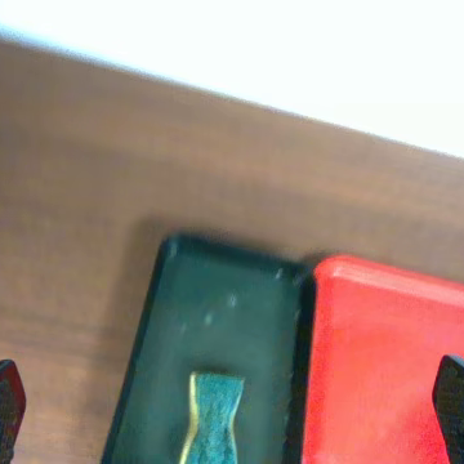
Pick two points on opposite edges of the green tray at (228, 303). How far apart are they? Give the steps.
Real size ≈ 19.1 cm
Opposite edges: (133, 348), (307, 363)
Apparent size = √((307 - 133)² + (363 - 348)²) = 175 px
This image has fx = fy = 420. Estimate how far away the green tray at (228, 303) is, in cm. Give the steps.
Distance from the camera = focal length · real size / apparent size = 420 · 19.1 / 175 = 45.8 cm
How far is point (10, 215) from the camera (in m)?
0.489
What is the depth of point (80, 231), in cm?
49.9
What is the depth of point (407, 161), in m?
0.657
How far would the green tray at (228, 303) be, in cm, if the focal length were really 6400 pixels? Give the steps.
Distance from the camera = focal length · real size / apparent size = 6400 · 19.1 / 175 = 698.5 cm
